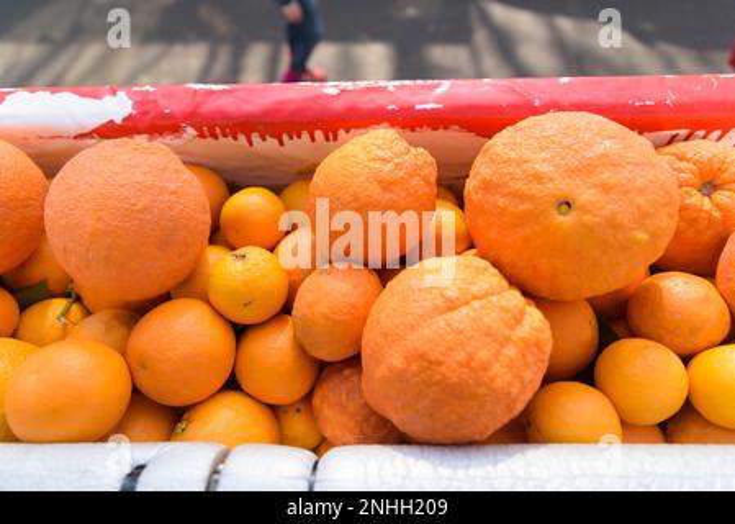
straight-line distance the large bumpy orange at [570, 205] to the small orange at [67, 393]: 0.322 m.
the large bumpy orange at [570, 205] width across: 0.125 m.
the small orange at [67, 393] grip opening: 0.063 m.
